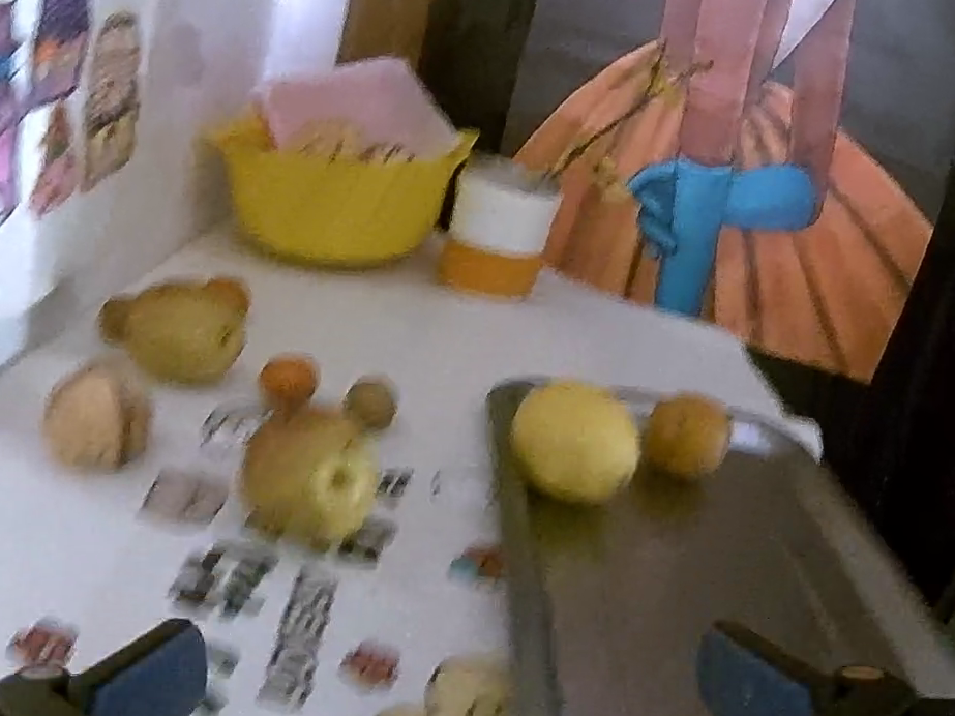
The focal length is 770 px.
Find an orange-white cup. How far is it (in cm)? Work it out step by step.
Location: (505, 215)
Edge pixels: (483, 295), (516, 163)
Size in the image = √((516 − 483)² + (295 − 163)²) = 136 px
Real size ≈ 10.9 cm
Distance from the camera = focal length × real size ÷ size in the image = 770 × 10.9 ÷ 136 = 61.7 cm
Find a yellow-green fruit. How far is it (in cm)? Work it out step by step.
Location: (574, 435)
Edge pixels: (512, 424), (637, 460)
Size in the image = √((637 − 512)² + (460 − 424)²) = 130 px
Real size ≈ 6.1 cm
Distance from the camera = focal length × real size ÷ size in the image = 770 × 6.1 ÷ 130 = 36.1 cm
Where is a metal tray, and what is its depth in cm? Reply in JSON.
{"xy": [614, 593], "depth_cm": 31.2}
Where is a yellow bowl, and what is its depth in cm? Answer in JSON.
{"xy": [309, 210], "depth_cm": 53.3}
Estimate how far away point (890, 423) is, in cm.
100.8
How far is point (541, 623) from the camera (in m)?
0.269
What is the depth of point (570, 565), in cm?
32.2
